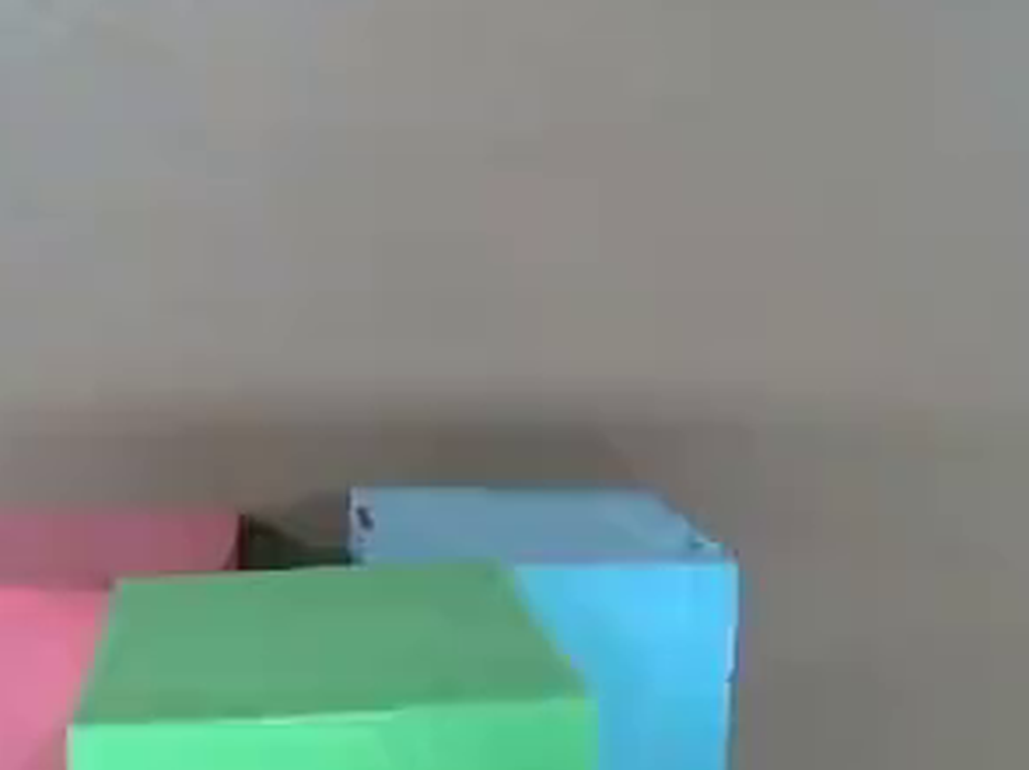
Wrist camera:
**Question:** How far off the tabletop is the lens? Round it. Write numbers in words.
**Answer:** twenty-seven centimetres

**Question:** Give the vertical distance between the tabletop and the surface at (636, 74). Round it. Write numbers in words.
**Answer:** zero centimetres

